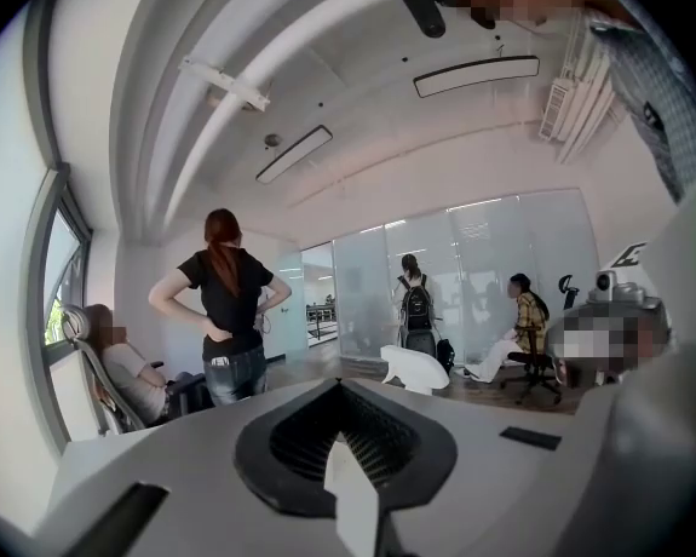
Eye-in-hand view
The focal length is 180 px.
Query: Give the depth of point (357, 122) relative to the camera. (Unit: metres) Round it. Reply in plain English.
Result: It's about 2.1 m away.
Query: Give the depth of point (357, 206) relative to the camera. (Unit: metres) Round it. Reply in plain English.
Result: The depth is 3.3 m.
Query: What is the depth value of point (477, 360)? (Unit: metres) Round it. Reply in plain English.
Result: Somewhere near 2.2 m.
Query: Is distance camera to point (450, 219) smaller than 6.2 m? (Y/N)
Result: Y
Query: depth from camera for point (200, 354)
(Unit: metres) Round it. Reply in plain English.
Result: It's about 2.0 m away.
